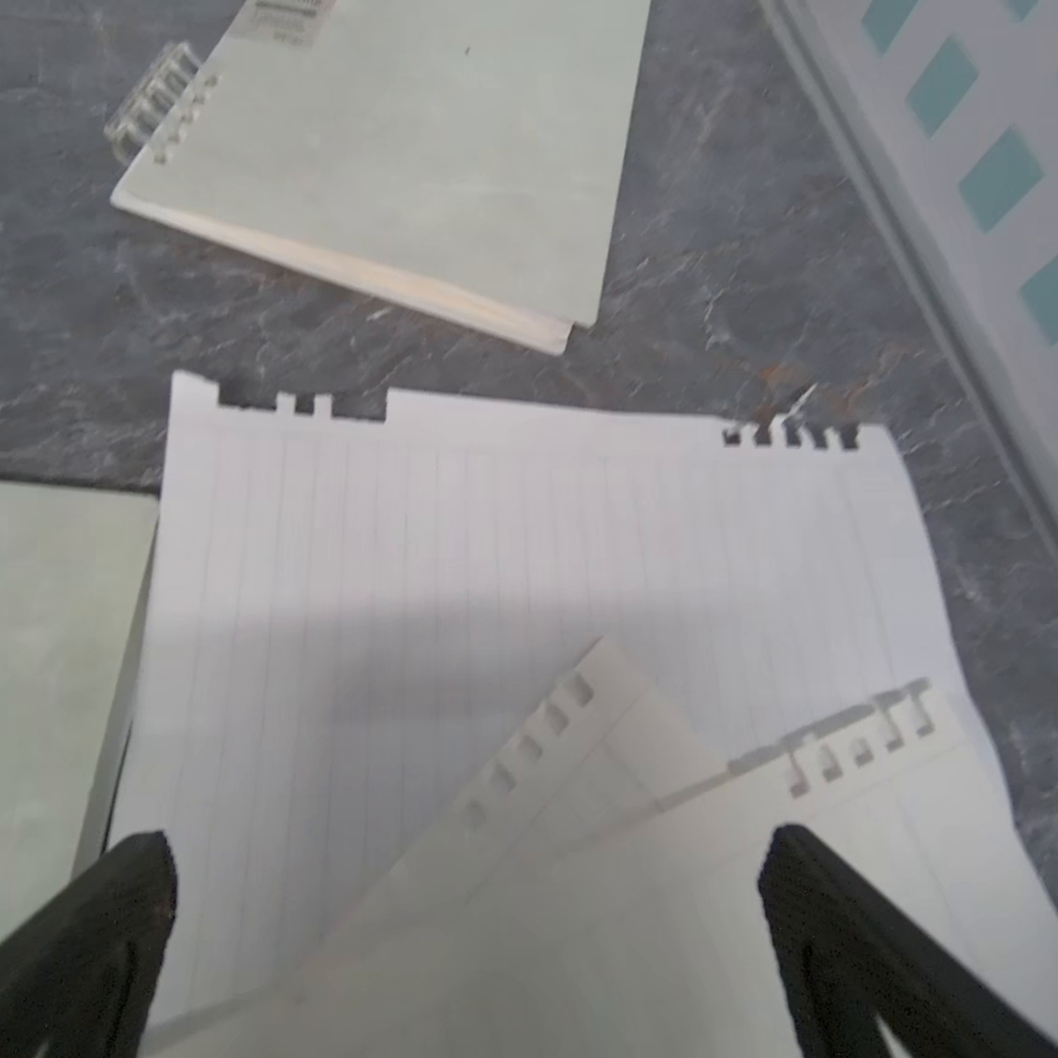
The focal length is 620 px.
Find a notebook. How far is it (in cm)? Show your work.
Location: (383, 143)
Opposite edges: (130, 98), (618, 179)
Apparent size = sqrt((618 - 130)^2 + (179 - 98)^2) = 495 px
True size: about 17.3 cm
Distance = focal length * true size / apparent size = 620 * 17.3 / 495 = 21.7 cm
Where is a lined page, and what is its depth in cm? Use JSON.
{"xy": [396, 568], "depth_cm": 15.8}
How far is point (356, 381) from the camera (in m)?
0.181
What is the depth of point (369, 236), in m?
0.196
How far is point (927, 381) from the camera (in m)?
0.212
